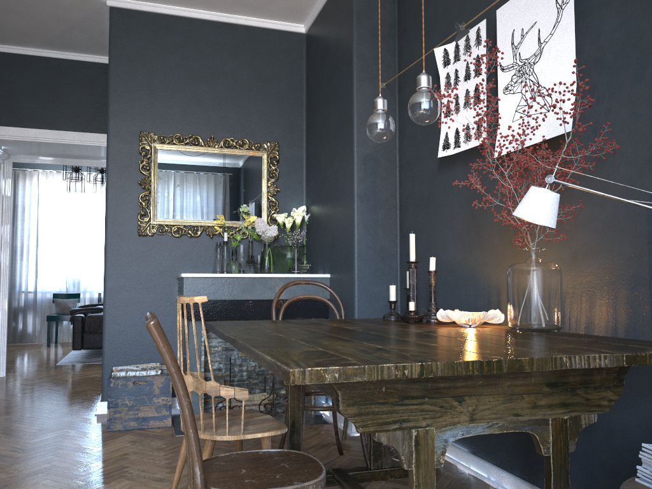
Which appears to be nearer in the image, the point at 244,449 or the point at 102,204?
the point at 244,449

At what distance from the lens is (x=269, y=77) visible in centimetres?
449

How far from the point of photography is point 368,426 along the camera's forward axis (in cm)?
130

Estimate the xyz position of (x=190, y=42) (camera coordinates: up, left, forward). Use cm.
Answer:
(161, 104, 432)

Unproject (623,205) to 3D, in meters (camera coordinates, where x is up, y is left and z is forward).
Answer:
(0.16, -0.99, 1.88)

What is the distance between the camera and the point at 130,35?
4187 millimetres

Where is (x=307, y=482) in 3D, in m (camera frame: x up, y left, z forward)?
(-0.56, 0.05, 1.38)

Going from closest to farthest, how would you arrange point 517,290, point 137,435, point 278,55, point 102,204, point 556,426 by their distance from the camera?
point 556,426 → point 517,290 → point 137,435 → point 278,55 → point 102,204

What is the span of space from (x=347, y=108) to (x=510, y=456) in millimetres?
2247

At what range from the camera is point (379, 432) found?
1305 mm

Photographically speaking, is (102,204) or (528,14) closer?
(528,14)

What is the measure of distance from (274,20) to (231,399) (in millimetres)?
2932

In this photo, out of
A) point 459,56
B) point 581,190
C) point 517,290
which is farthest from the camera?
point 459,56

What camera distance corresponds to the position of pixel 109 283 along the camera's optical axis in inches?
159

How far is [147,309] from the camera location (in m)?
4.11

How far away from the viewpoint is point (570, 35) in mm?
1997

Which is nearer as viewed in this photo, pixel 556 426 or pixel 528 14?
pixel 556 426

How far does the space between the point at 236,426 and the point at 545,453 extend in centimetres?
109

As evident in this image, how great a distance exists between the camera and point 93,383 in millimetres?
5203

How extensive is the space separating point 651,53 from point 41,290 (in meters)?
9.24

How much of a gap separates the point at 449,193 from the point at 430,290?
668 millimetres

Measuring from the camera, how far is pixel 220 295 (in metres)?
3.68

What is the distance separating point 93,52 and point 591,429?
4966mm
